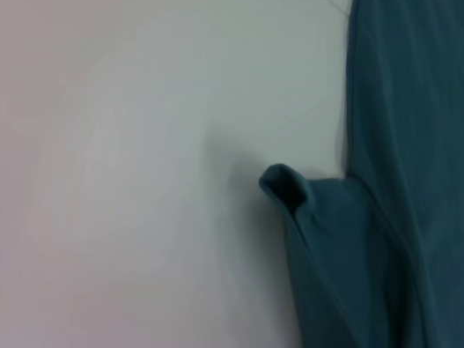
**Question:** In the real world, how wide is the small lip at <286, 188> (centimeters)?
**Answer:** 2.3 cm.

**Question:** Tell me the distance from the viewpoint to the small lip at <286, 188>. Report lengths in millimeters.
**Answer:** 240 mm.

